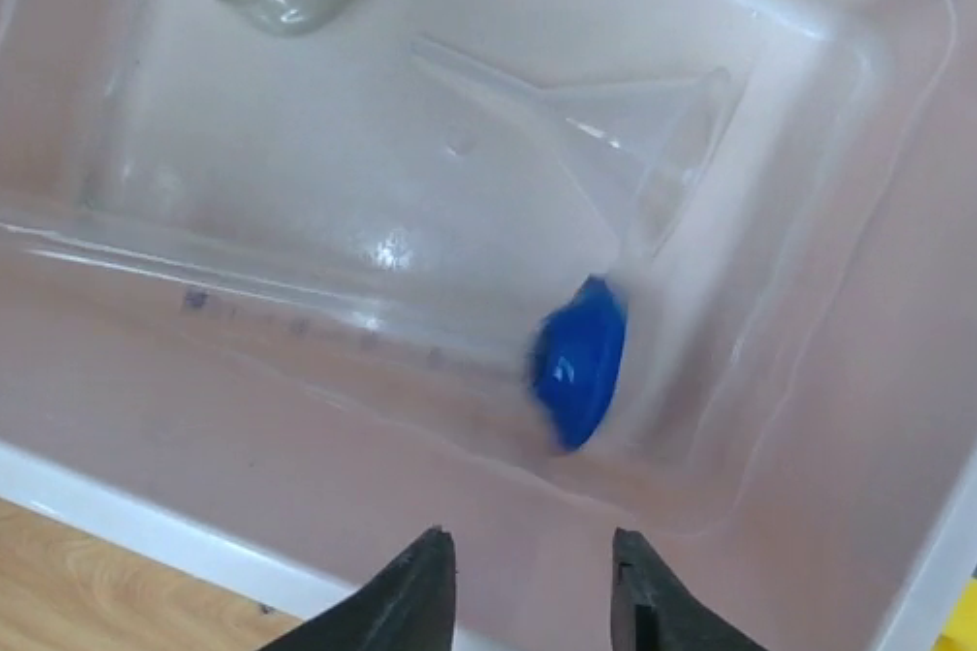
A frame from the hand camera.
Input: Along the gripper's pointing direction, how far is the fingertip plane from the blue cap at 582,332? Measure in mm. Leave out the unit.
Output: 122
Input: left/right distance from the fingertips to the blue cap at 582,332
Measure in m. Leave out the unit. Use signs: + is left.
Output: -0.011
